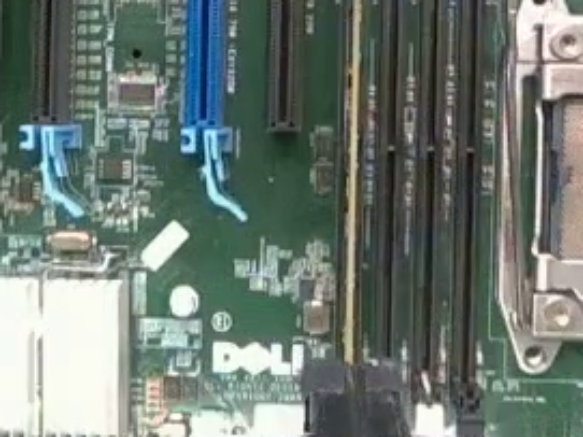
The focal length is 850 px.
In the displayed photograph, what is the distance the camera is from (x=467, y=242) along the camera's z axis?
0.221m

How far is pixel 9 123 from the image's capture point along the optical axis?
0.747 ft

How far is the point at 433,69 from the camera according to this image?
0.218 meters

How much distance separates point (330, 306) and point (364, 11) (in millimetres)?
78

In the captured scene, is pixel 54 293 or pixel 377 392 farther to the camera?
pixel 54 293

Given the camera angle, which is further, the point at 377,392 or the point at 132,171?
the point at 132,171

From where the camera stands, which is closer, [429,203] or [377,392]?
[377,392]

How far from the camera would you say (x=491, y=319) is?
8.88 inches

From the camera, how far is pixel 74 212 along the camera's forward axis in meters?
0.211

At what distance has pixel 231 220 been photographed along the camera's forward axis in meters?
0.227

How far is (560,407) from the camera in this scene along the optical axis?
0.747 feet

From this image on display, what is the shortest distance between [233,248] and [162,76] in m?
0.050

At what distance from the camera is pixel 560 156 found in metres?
0.218

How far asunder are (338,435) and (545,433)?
0.409 feet

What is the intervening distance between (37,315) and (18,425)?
1.15 inches

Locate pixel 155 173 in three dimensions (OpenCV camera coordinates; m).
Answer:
(-0.036, -0.012, 0.227)

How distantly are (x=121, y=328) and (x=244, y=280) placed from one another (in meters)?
0.034

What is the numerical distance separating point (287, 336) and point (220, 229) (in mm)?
34

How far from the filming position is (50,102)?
0.219 metres

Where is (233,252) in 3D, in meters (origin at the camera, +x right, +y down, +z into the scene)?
(-0.015, 0.009, 0.228)

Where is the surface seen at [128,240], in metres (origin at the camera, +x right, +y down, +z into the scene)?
(-0.044, 0.005, 0.229)
